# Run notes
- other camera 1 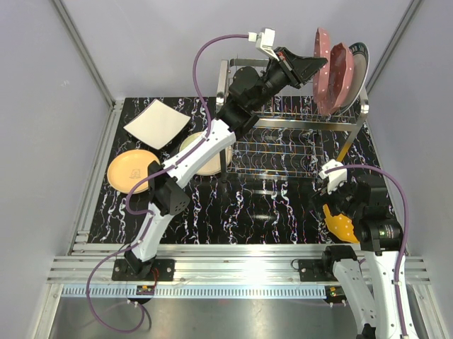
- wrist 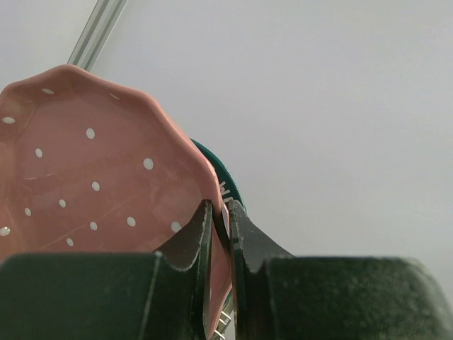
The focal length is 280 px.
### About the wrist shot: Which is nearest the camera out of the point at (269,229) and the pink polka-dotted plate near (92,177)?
The pink polka-dotted plate near (92,177)

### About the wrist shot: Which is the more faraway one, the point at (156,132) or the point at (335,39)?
The point at (335,39)

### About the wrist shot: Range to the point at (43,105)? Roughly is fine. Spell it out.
Nineteen centimetres

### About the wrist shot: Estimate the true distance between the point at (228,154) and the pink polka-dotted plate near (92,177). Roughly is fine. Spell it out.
Thirty-eight centimetres

